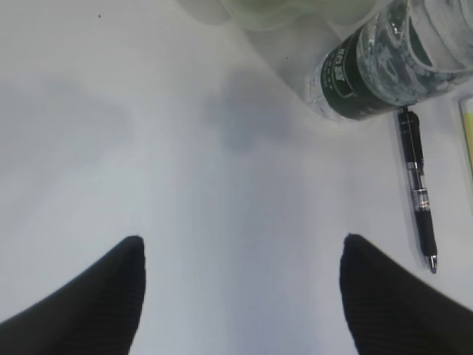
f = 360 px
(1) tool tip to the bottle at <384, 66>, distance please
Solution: 0.134 meters in a straight line.
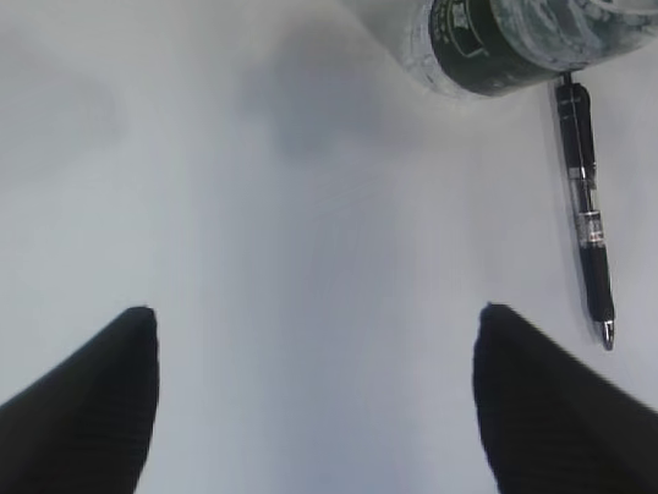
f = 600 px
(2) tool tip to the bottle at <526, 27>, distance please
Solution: 0.134 meters in a straight line.
